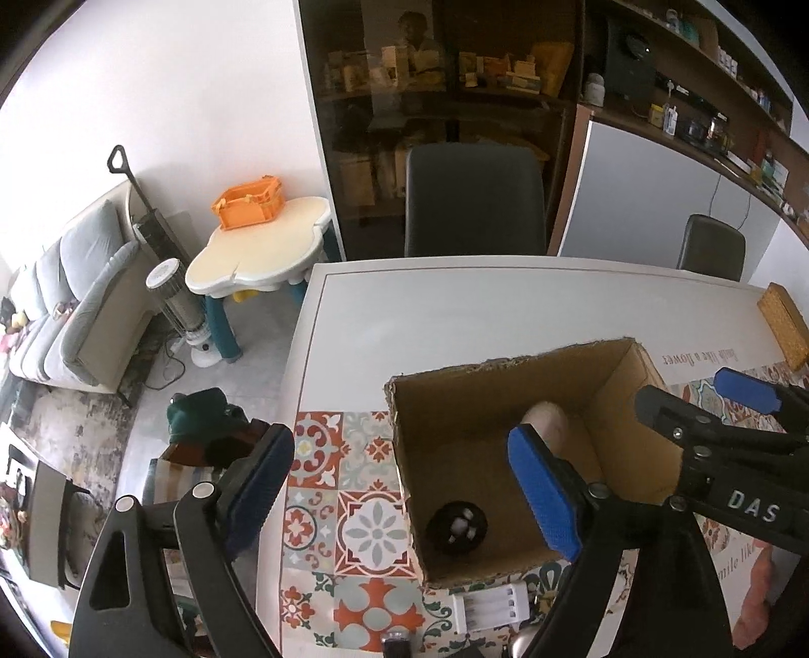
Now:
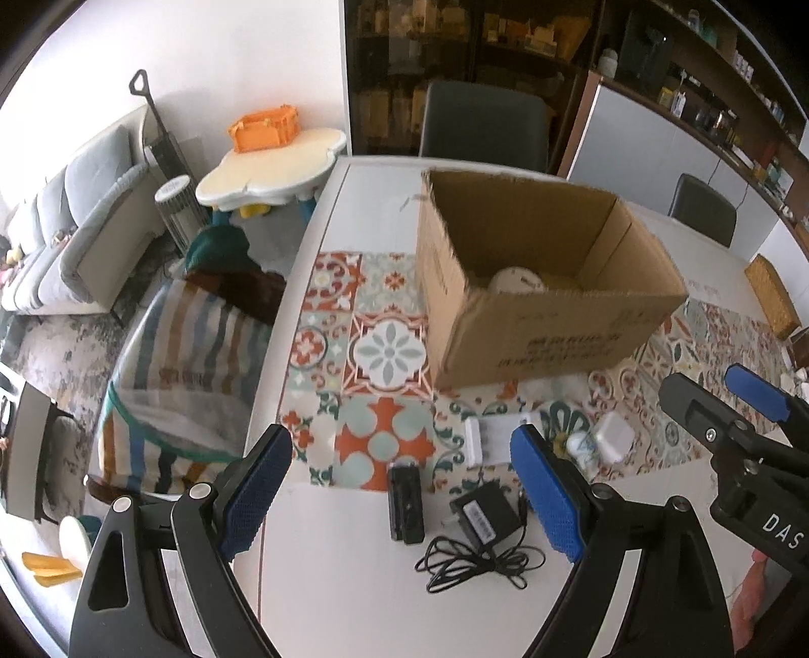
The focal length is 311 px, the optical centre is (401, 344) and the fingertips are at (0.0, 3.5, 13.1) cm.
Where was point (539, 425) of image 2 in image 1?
[524, 596]
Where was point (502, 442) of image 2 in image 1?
[487, 611]
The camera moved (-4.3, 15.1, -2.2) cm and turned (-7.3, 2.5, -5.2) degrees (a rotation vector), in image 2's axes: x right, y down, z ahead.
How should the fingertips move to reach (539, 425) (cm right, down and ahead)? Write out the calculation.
In image 1: (524, 596)
Lens distortion: too large to triangulate
Estimated depth ≈ 27.2 cm
Right of the camera ≈ 13.4 cm
Down from the camera ≈ 7.9 cm
From the fingertips = (right, down, depth) - fingertips = (13.4, 7.9, 27.2) - (0.0, 3.5, 13.1) = (13.4, 4.4, 14.1) cm
Between the fingers? no
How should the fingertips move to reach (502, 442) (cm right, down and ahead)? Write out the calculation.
In image 1: (487, 611)
Lens distortion: too large to triangulate
Estimated depth ≈ 27.5 cm
Right of the camera ≈ 9.6 cm
Down from the camera ≈ 9.4 cm
From the fingertips = (right, down, depth) - fingertips = (9.6, 9.4, 27.5) - (0.0, 3.5, 13.1) = (9.6, 5.9, 14.4) cm
Between the fingers? no
